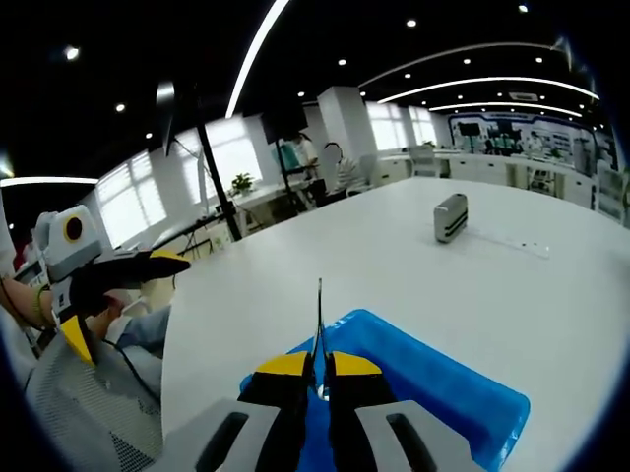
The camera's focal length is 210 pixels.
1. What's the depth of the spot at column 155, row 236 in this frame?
126.3 inches.
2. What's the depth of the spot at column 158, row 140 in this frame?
107.4 inches.
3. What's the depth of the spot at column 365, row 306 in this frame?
9.8 inches.
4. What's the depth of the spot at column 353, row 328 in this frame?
6.6 inches.
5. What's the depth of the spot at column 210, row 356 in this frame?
8.6 inches.
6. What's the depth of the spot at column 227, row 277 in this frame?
16.7 inches.
